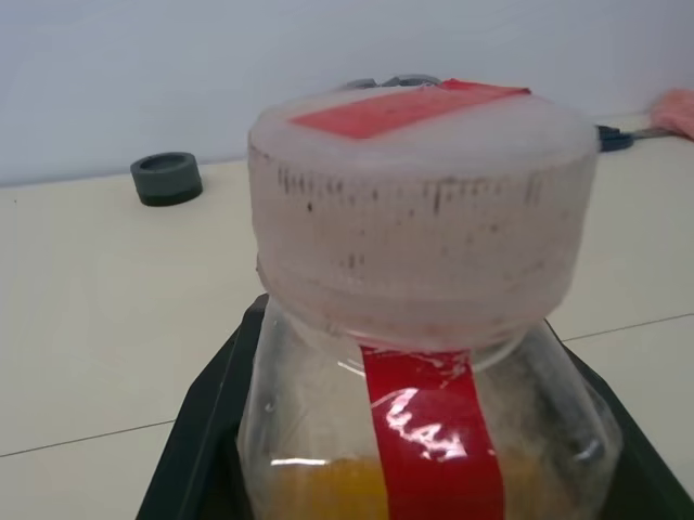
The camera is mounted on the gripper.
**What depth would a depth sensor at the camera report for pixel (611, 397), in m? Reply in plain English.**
Seen from the camera, pixel (611, 397) lies at a depth of 0.071 m.

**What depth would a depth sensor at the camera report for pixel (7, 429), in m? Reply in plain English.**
Seen from the camera, pixel (7, 429) lies at a depth of 0.190 m.

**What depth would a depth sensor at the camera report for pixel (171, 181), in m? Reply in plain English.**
Seen from the camera, pixel (171, 181) lies at a depth of 0.387 m.

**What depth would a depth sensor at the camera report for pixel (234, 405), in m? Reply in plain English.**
Seen from the camera, pixel (234, 405) lies at a depth of 0.065 m.

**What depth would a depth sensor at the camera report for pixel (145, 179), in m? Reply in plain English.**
Seen from the camera, pixel (145, 179) lies at a depth of 0.389 m.

